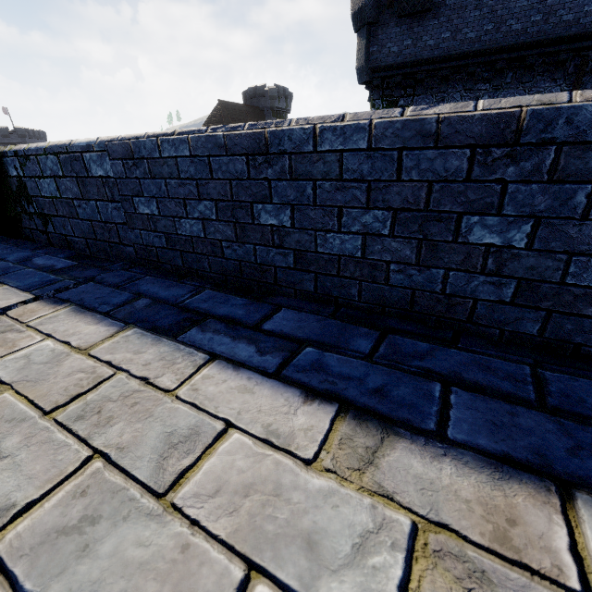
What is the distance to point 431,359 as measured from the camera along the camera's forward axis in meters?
1.32

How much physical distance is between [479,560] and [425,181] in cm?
130

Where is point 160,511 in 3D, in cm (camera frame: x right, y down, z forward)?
(-36, 58, 79)

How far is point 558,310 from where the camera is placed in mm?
1276

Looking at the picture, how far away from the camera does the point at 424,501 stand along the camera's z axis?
31.9 inches

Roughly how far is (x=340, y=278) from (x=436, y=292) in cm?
51

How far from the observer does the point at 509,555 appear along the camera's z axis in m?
0.70

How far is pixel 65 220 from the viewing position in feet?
9.71

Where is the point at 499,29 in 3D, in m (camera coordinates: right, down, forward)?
(7.85, -10.28, 11.40)

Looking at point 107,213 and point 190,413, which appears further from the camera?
point 107,213

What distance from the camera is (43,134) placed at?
7138 cm

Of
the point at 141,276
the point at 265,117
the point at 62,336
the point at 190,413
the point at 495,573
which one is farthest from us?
the point at 265,117

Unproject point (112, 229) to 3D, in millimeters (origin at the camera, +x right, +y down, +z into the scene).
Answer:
(-1632, -588, 2631)

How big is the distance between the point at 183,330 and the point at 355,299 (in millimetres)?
1003

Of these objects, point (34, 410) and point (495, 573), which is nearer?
point (495, 573)

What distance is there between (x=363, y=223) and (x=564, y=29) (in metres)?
16.0

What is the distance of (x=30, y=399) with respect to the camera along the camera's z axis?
3.95 feet

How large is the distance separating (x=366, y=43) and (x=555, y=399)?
17.3 metres

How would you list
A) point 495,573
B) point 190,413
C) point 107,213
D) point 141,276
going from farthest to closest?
point 107,213
point 141,276
point 190,413
point 495,573

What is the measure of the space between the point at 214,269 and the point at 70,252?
196 cm

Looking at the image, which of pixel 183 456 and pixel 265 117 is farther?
pixel 265 117

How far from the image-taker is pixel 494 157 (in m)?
1.18

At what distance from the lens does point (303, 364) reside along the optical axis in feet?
4.35
